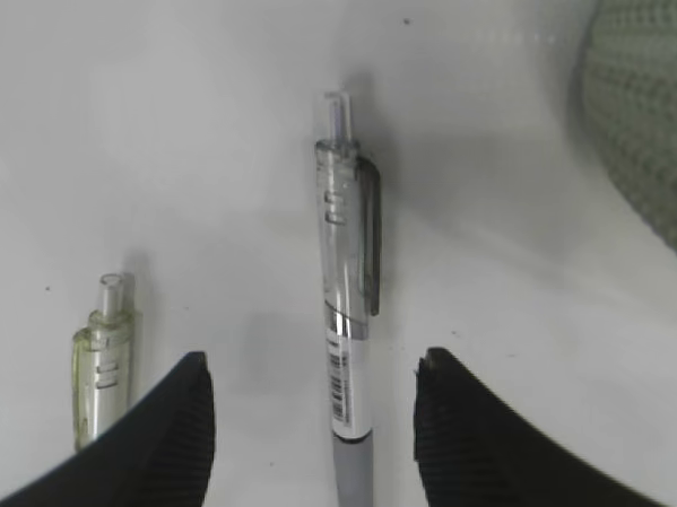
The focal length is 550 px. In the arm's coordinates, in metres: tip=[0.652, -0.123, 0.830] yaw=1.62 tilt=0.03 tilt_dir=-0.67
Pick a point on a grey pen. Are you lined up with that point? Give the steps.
Grey pen: at (349, 181)
Spot straight below the gripper: (312, 290)
Offset right in the picture ≈ 0.009 m
Offset up in the picture ≈ 0.034 m
Picture right, in the arm's axes = (cos(yaw), sin(yaw)) = (cos(1.62), sin(1.62)) = (-0.049, 0.999)
Picture up, in the arm's axes = (-sin(yaw), cos(yaw)) = (-0.999, -0.049)
Move = offset right · picture right + offset up · picture up = 0.009 · (-0.049, 0.999) + 0.034 · (-0.999, -0.049) = (-0.034, 0.007) m
Goal = tip + move = (0.652, -0.123) + (-0.034, 0.007) = (0.618, -0.116) m
Distance to move = √((-0.034)² + 0.007²) = 0.035 m
Lined up (within 0.02 m)? 0.035 ≥ 0.02, so no
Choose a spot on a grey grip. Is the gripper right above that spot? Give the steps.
Grey grip: at (354, 457)
Spot straight below the gripper: (312, 290)
Offset right in the picture ≈ 0.012 m
Offset up in the picture ≈ -0.047 m
Picture right, in the arm's axes = (cos(yaw), sin(yaw)) = (cos(1.62), sin(1.62)) = (-0.049, 0.999)
Picture up, in the arm's axes = (-sin(yaw), cos(yaw)) = (-0.999, -0.049)
Move = offset right · picture right + offset up · picture up = 0.012 · (-0.049, 0.999) + (-0.047) · (-0.999, -0.049) = (0.046, 0.014) m
Goal = tip + move = (0.652, -0.123) + (0.046, 0.014) = (0.698, -0.109) m
Distance to move = √(0.046² + 0.014²) = 0.048 m
Lined up (within 0.02 m)? 0.048 ≥ 0.02, so no
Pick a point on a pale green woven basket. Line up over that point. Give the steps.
Pale green woven basket: at (630, 67)
Spot straight below the gripper: (312, 290)
Offset right in the picture ≈ 0.051 m
Offset up in the picture ≈ 0.064 m
Picture right, in the arm's axes = (cos(yaw), sin(yaw)) = (cos(1.62), sin(1.62)) = (-0.049, 0.999)
Picture up, in the arm's axes = (-sin(yaw), cos(yaw)) = (-0.999, -0.049)
Move = offset right · picture right + offset up · picture up = 0.051 · (-0.049, 0.999) + 0.064 · (-0.999, -0.049) = (-0.066, 0.048) m
Goal = tip + move = (0.652, -0.123) + (-0.066, 0.048) = (0.586, -0.075) m
Distance to move = √((-0.066)² + 0.048²) = 0.082 m
Lined up before moving (within 0.02 m)? 0.082 ≥ 0.02, so no
